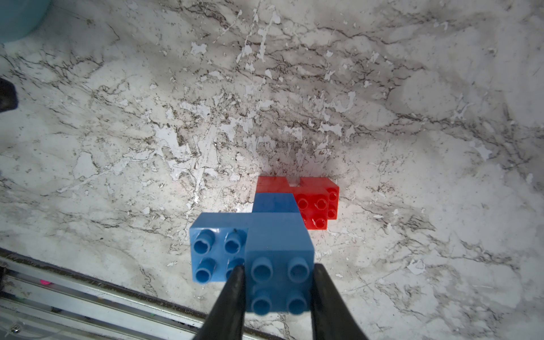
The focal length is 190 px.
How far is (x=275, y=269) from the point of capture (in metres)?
0.081

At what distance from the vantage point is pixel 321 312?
0.246 feet

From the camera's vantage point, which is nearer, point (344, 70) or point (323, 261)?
point (344, 70)

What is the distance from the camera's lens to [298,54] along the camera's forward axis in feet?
0.630

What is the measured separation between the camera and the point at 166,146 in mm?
203

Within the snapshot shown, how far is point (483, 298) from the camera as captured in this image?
0.257m

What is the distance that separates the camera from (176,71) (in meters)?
0.190

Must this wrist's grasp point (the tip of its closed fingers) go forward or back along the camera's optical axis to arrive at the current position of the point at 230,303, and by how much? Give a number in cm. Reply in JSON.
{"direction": "back", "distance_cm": 2.4}

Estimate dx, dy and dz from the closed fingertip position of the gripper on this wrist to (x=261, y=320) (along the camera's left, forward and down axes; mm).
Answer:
(16, 152, 132)

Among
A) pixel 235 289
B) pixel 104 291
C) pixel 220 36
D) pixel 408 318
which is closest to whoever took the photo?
pixel 235 289

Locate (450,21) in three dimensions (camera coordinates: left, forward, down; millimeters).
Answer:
(-178, 192, -139)

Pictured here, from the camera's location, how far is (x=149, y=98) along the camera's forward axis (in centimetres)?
19.4

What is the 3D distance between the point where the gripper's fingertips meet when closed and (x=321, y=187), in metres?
0.099

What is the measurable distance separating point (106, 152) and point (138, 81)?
79mm

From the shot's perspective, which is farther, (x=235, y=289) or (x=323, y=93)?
(x=323, y=93)

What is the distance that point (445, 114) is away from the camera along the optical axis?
0.209 metres

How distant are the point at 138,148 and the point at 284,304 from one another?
0.204 metres

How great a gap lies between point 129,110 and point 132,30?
7.0 cm

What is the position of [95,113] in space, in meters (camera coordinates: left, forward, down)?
(0.182, 0.194, -0.053)

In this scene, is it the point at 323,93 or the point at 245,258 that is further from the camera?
the point at 323,93

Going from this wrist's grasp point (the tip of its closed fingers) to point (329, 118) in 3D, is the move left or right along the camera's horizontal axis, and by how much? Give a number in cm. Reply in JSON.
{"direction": "right", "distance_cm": 6.0}

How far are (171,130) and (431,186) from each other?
0.300 m

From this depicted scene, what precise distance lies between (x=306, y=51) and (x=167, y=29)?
136mm

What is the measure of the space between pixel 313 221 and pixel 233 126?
0.394 feet

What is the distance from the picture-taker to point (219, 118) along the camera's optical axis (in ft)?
0.657

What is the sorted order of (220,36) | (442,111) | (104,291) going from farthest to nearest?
(104,291), (442,111), (220,36)

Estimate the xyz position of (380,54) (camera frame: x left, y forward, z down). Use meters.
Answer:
(-0.109, 0.195, -0.109)
